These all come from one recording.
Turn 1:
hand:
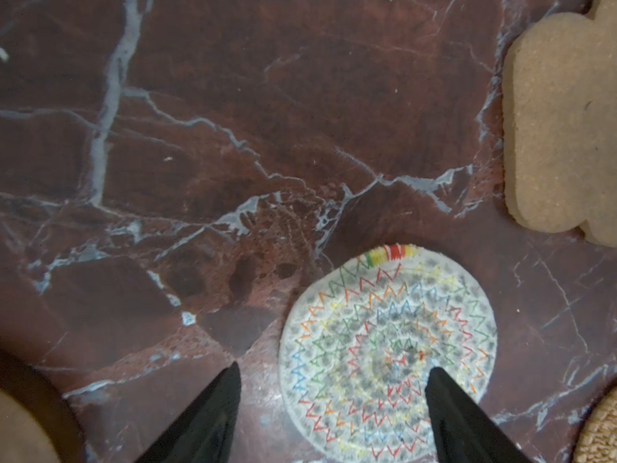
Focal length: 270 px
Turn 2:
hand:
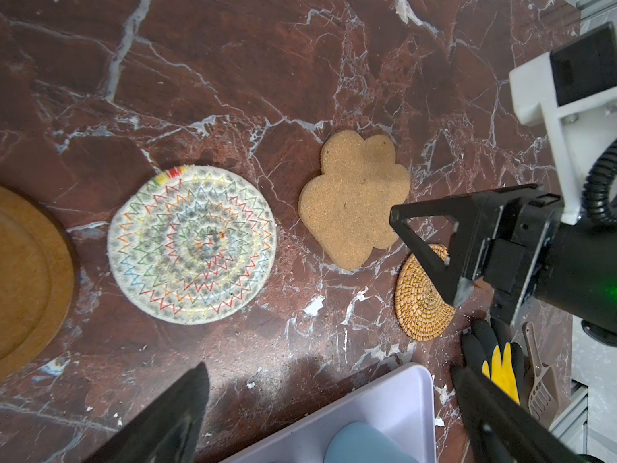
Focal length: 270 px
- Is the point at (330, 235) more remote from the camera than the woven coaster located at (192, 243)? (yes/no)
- yes
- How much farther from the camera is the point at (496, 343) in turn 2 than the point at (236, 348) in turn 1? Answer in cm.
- 21.2 centimetres
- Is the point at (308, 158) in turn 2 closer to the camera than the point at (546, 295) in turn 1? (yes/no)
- no
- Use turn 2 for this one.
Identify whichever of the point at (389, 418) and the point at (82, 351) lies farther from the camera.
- the point at (389, 418)
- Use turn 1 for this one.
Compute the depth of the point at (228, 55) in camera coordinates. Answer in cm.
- 10.8 centimetres
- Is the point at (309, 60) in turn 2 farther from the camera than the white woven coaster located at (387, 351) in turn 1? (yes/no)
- yes
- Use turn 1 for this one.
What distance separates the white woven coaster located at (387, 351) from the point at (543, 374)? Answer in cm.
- 9.9 centimetres
